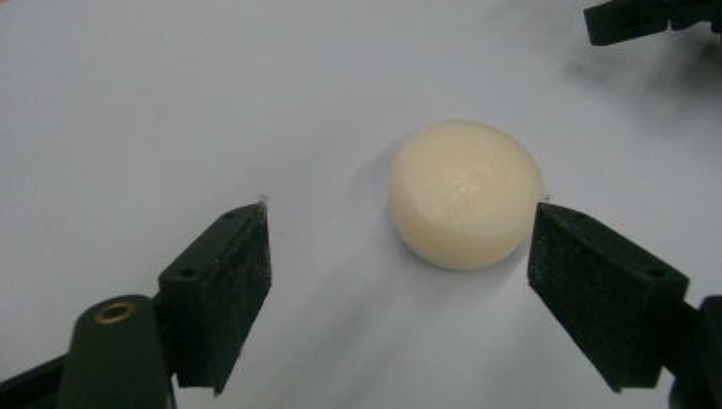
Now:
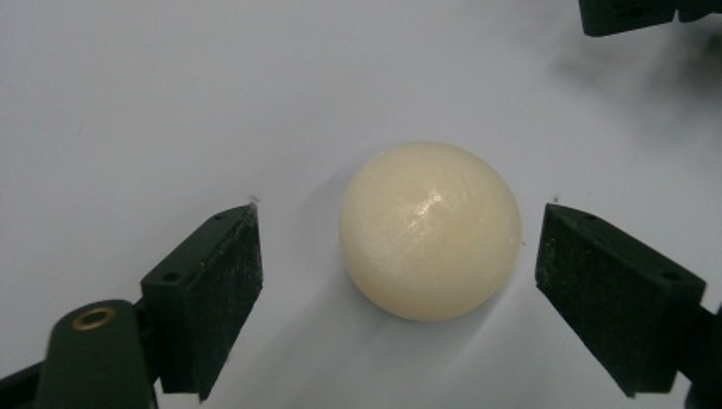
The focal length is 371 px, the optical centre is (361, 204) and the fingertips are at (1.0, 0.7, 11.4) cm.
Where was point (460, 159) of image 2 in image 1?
[491, 132]
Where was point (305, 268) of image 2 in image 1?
[352, 228]
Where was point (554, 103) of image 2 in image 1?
[567, 98]
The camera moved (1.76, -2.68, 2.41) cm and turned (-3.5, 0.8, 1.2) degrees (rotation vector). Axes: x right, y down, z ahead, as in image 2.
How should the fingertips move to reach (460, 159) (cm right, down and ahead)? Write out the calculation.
Match in image 1: (491, 132)
Lens distortion: small
With the camera's turn undone = (491, 132) rotated by (3.5, -0.8, -1.2) degrees = (485, 106)
Shift in y = 106 − 159 = -53 px
Pixels from centre = 106 − 204 = -98 px
Depth = (focal length × move down − pixels from centre × move ahead) / shift = (371 × (-2.68) − (-98) × 2.41) / (-53) = (-994.28 − (-236.18)) / (-53) = -758.1 / (-53) = 14.3 cm
Right of the camera = (x − centre x) × depth / focal length = (460 − 361) × 14.3 / 371 = 3.8 cm
Down from the camera = (y − centre y) × depth / focal length = (159 − 204) × 14.3 / 371 = -1.7 cm
From the fingertips = (right, down, depth) − fingertips = (3.8, -1.7, 14.3) − (1.0, 0.7, 11.4) = (2.8, -2.4, 2.9) cm
Between the fingers? no
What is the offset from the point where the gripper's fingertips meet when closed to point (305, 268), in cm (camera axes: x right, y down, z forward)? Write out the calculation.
Match in image 1: (352, 228)
Lens distortion: small
With the camera's turn undone = (352, 228) rotated by (3.5, -0.8, -1.2) degrees = (347, 206)
Shift in y = 206 − 268 = -62 px
Pixels from centre = 206 − 204 = 2 px
Depth = (focal length × move down − pixels from centre × move ahead) / shift = (371 × (-2.68) − 2 × 2.41) / (-62) = (-994.28 − 4.82) / (-62) = -999.1 / (-62) = 16.1 cm
Right of the camera = (x − centre x) × depth / focal length = (305 − 361) × 16.1 / 371 = -2.4 cm
Down from the camera = (y − centre y) × depth / focal length = (268 − 204) × 16.1 / 371 = 2.8 cm
From the fingertips = (right, down, depth) − fingertips = (-2.4, 2.8, 16.1) − (1.0, 0.7, 11.4) = (-3.4, 2.1, 4.7) cm
Between the fingers? no
